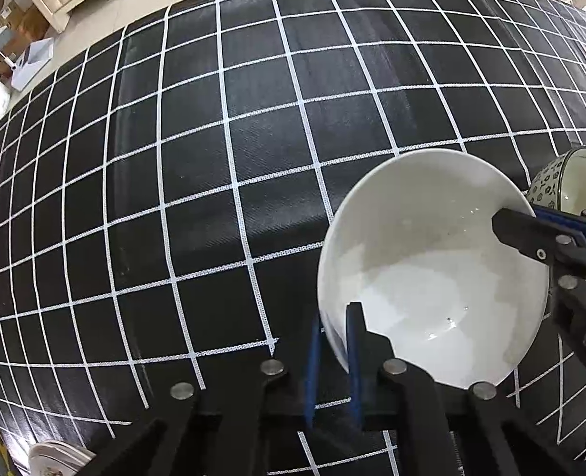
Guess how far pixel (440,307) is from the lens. 0.14 meters
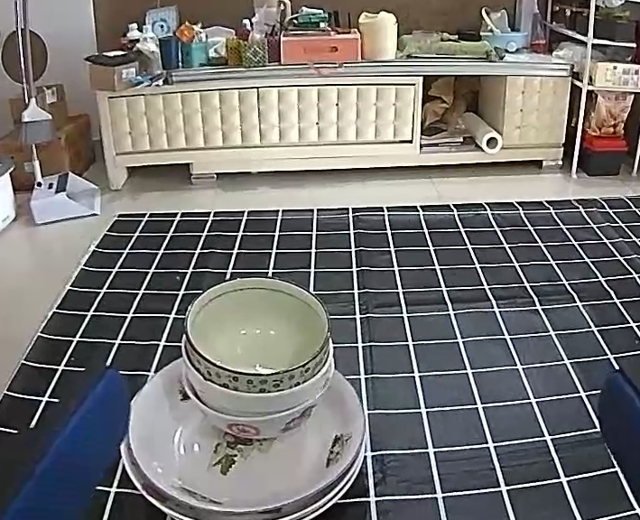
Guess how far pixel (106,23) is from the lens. 2.00 meters
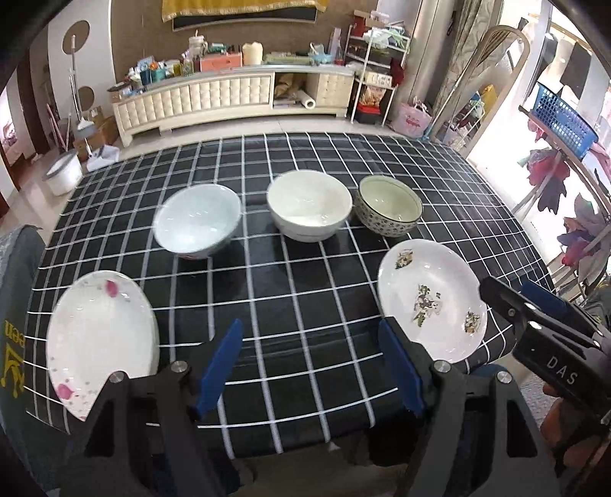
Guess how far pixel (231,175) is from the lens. 0.39 meters
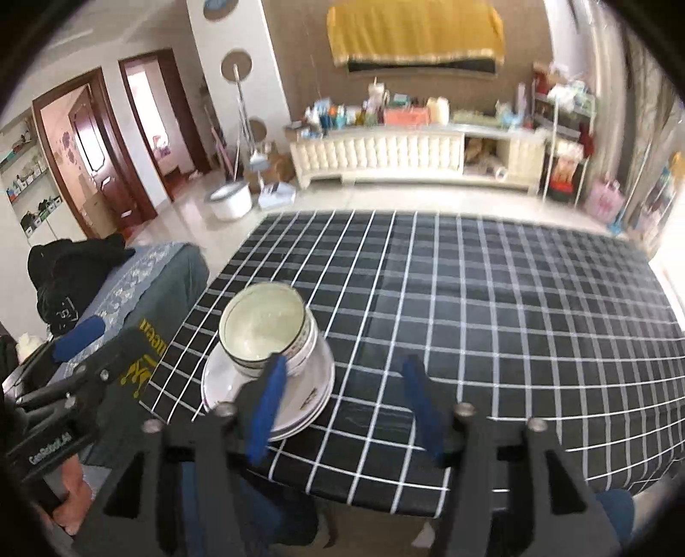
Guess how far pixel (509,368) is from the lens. 0.30 meters
